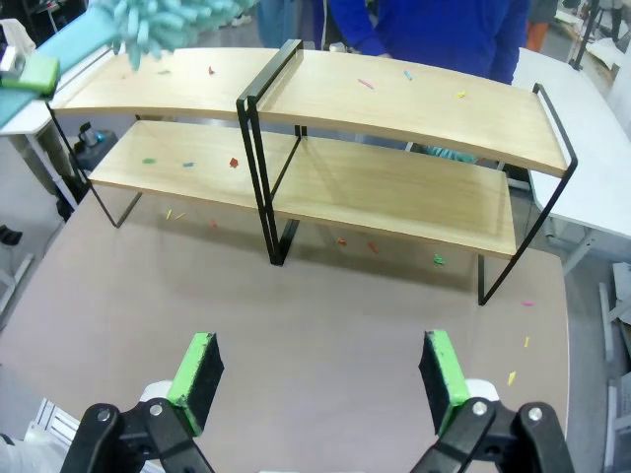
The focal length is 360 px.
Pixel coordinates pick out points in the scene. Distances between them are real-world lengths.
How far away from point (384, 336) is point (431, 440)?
0.20 m

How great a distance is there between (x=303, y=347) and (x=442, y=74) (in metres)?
0.49

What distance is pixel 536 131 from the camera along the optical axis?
0.39 m

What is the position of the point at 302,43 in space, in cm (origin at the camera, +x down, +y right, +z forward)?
(-32.1, -2.2, 50.8)

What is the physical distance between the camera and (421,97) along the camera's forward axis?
1.388 ft

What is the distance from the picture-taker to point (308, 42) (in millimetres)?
2754

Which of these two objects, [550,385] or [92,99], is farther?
[550,385]

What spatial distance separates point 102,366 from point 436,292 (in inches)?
25.54

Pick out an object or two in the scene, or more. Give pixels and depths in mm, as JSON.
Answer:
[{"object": "shelves", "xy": [394, 109], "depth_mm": 402}]

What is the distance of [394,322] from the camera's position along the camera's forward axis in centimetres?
60.8

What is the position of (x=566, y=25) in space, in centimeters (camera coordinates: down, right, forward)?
(-186.6, 213.0, 204.8)

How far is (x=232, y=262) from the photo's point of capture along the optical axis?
2.257 ft

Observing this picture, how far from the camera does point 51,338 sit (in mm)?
584

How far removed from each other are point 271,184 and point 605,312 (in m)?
1.90

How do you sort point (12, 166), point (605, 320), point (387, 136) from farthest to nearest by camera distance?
point (12, 166)
point (605, 320)
point (387, 136)

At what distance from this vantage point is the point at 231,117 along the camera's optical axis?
0.42 metres

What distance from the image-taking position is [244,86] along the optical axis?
0.45 meters

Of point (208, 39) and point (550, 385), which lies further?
point (208, 39)
